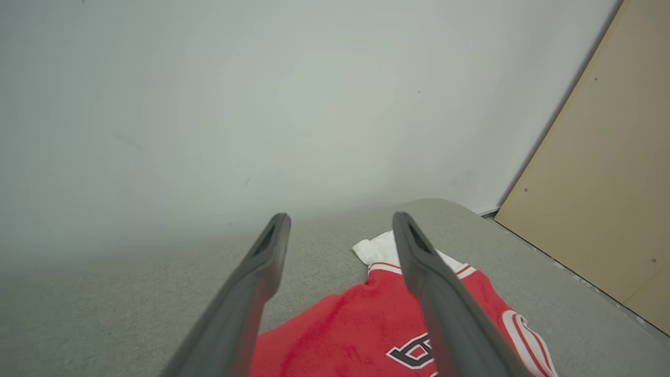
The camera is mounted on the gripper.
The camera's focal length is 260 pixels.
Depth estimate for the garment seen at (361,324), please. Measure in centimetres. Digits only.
23.6
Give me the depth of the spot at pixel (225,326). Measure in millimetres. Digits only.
62
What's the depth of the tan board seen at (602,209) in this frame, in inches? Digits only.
34.6
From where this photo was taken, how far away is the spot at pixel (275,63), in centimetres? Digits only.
39.5
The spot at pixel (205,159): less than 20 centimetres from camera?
No
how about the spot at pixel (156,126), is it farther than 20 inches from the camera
No
